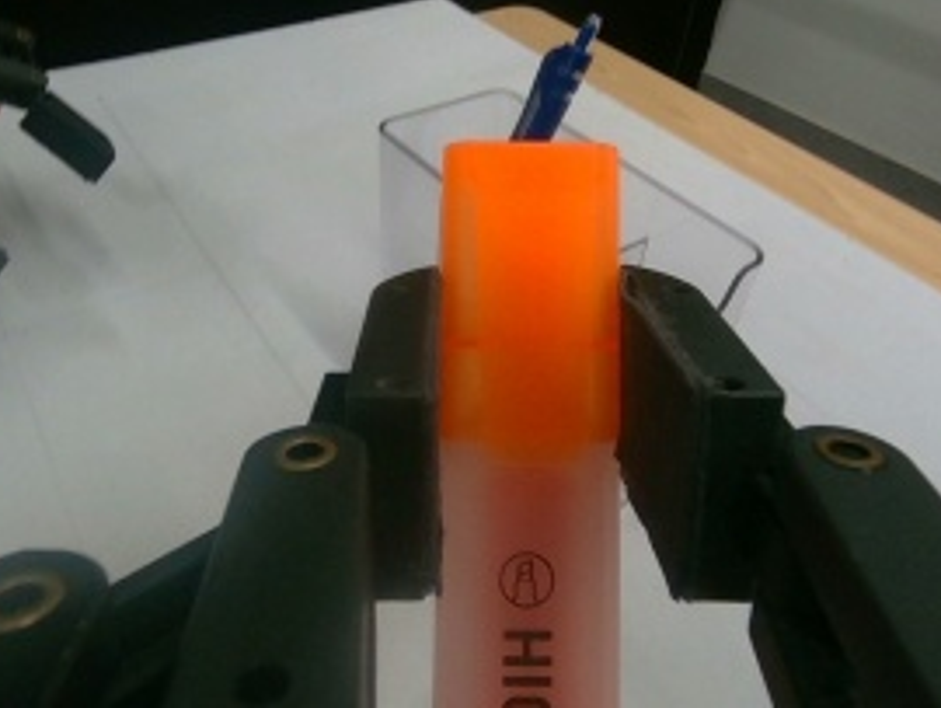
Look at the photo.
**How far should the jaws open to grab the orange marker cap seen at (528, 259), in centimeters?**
2.2

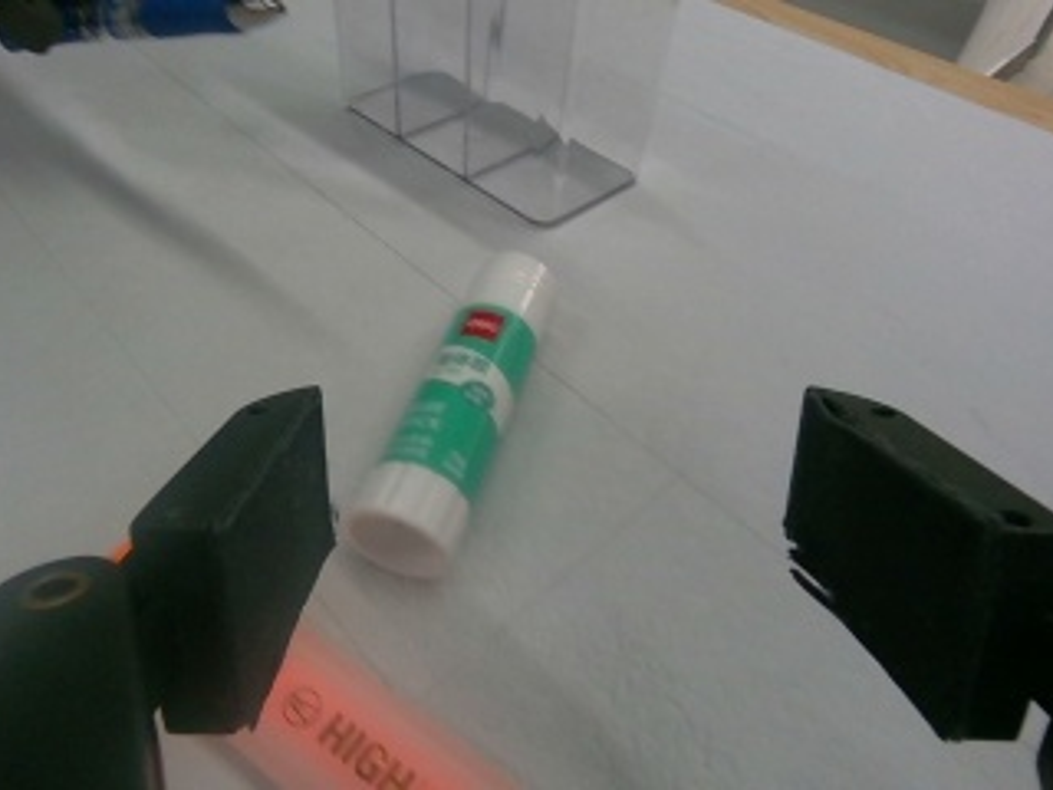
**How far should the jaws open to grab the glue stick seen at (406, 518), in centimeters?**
2.2

